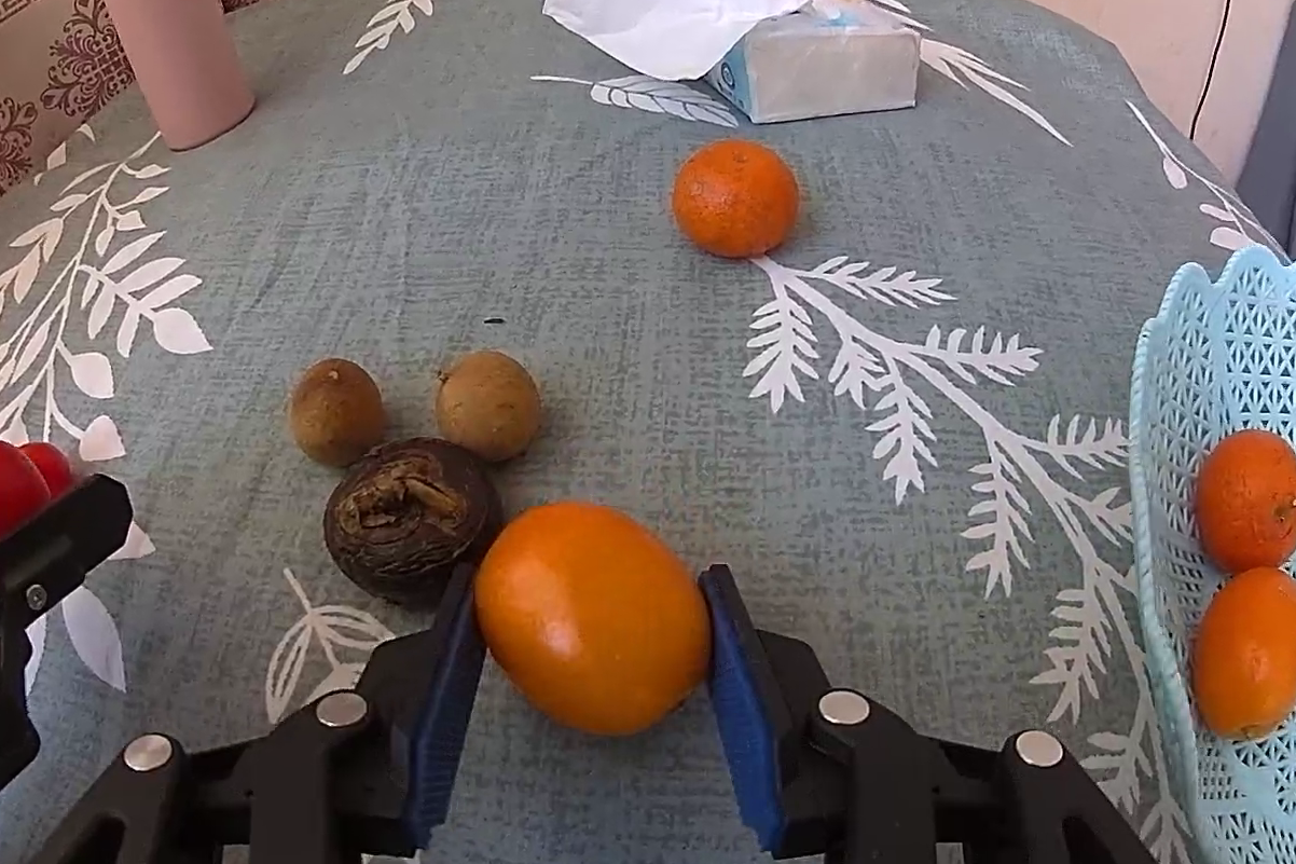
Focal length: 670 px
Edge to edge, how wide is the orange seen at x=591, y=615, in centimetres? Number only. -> 4.2
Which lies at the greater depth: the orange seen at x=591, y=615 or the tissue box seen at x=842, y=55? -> tissue box
